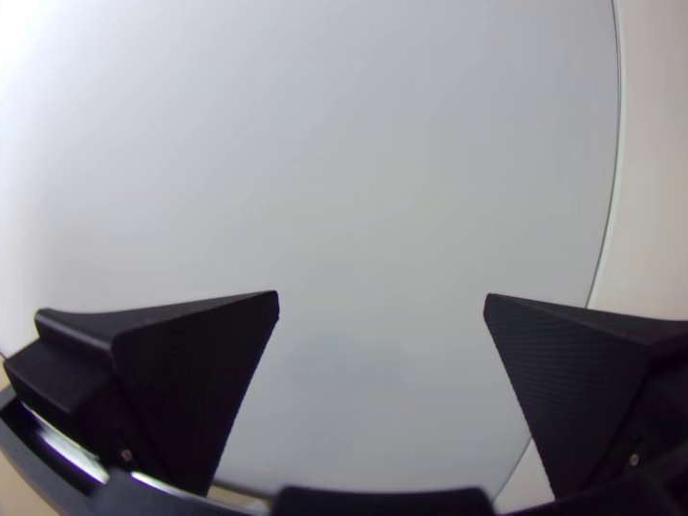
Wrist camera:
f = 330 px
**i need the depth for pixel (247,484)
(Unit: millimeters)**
Around 506 mm.

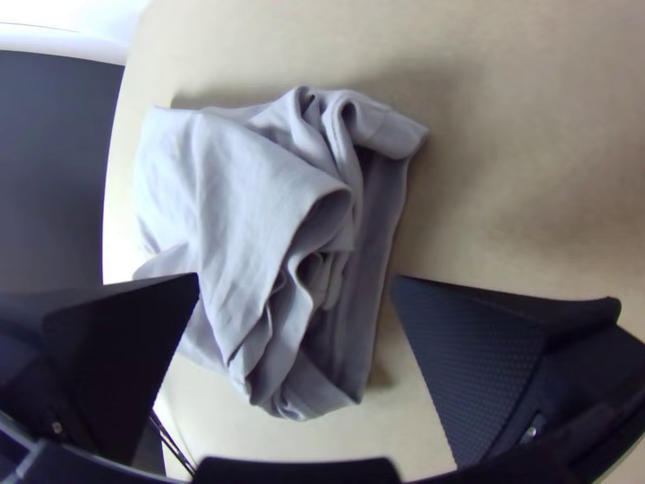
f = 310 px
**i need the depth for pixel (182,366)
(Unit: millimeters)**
Around 339 mm.

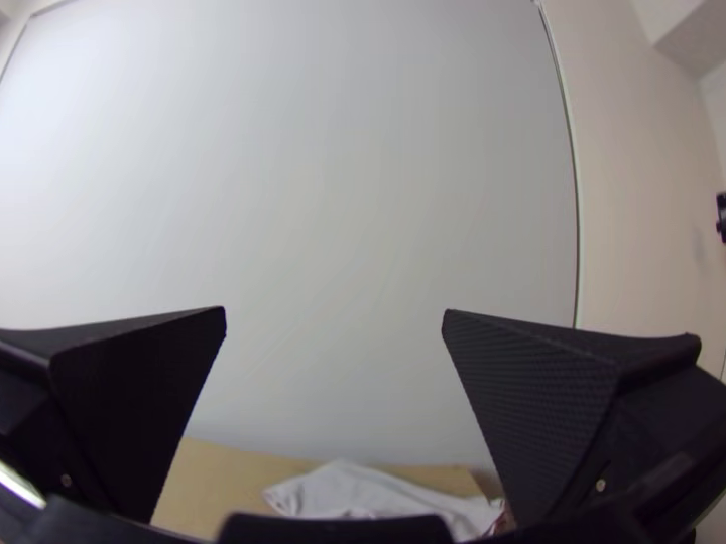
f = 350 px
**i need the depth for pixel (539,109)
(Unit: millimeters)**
Around 684 mm.

